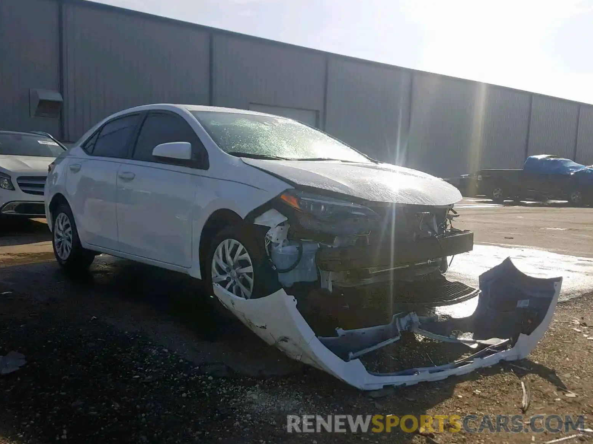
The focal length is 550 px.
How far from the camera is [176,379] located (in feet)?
9.70

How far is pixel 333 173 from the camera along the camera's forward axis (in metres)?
3.66

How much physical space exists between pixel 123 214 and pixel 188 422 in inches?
102

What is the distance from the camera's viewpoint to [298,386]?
9.54ft

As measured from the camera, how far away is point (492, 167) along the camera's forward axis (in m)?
33.5

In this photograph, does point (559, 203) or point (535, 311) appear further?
point (559, 203)

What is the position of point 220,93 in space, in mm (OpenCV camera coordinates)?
(-2954, -5023, 21554)

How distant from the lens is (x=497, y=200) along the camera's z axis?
65.9ft

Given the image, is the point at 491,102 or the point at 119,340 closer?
the point at 119,340

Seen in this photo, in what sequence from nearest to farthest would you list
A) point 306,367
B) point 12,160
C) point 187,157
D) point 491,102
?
point 306,367 → point 187,157 → point 12,160 → point 491,102

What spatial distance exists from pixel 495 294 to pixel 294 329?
1696 millimetres

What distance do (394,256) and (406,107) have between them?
2657 cm

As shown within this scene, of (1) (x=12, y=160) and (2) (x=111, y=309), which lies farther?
(1) (x=12, y=160)

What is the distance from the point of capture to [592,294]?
16.4 feet

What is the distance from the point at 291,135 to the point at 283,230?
5.42ft

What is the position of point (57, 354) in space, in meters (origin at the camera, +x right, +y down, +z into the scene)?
(-1.42, 0.79, 3.28)

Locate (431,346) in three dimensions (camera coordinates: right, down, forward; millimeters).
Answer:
(866, 799, 3557)

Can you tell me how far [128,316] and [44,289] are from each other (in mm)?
1183

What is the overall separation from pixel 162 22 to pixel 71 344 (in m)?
18.4

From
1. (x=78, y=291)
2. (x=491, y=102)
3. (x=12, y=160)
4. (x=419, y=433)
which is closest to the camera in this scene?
(x=419, y=433)

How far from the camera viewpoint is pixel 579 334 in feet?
12.7

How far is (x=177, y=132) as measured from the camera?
4439 millimetres

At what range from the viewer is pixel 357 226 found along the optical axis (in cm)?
331
